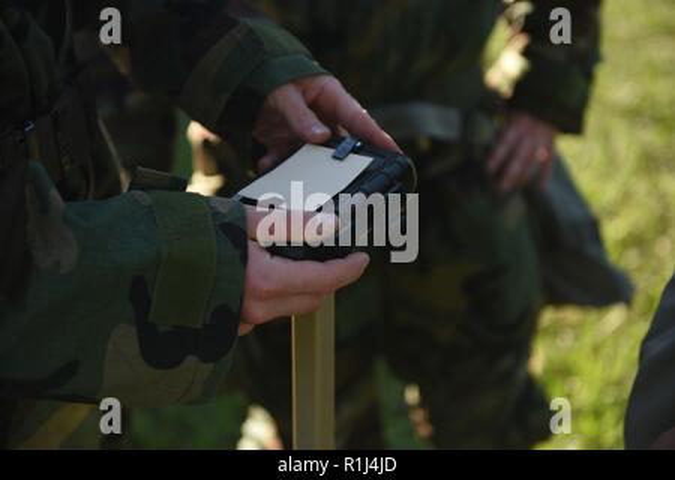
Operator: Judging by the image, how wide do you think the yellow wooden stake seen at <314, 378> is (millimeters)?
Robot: About 38 millimeters.
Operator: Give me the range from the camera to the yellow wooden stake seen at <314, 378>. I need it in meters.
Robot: I'd estimate 1.672 meters.
